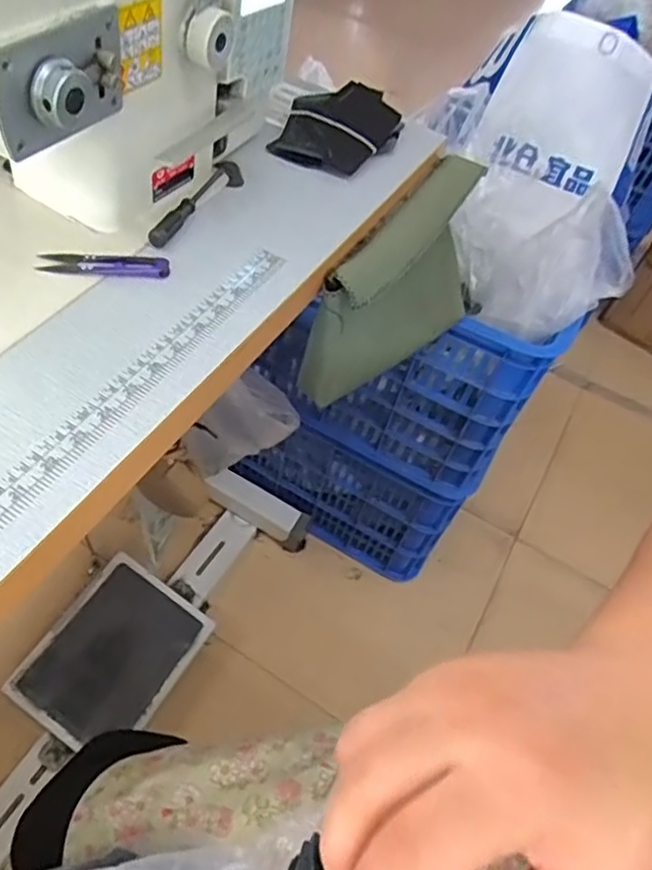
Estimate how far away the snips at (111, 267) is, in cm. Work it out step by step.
Edge pixels: (37, 266), (170, 269)
Real span ≈ 10.5 cm
Span in pixels = √((170 − 37)² + (269 − 266)²) = 133 px
Focal length ≈ 640 px
Depth = focal length × real span / span in pixels = 640 × 10.5 / 133 = 50.5 cm
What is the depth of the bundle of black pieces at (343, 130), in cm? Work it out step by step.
Edge pixels: (294, 99), (395, 143)
Real span ≈ 10.9 cm
Span in pixels = √((395 − 294)² + (143 − 99)²) = 110 px
Depth = focal length × real span / span in pixels = 640 × 10.9 / 110 = 63.4 cm
